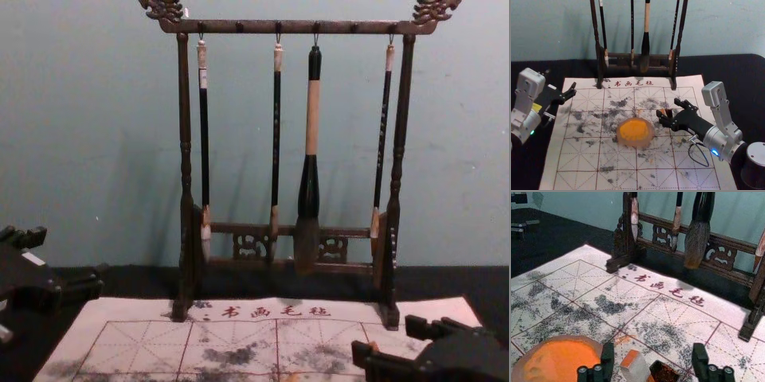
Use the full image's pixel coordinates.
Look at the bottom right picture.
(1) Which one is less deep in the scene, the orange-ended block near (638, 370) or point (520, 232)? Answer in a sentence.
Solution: Between the orange-ended block near (638, 370) and point (520, 232), the one more in the foreground is the orange-ended block near (638, 370).
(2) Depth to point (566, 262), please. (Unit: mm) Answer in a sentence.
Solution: The estimated depth of point (566, 262) from the camera is 448 millimeters.
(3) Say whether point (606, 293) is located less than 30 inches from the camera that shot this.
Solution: Yes.
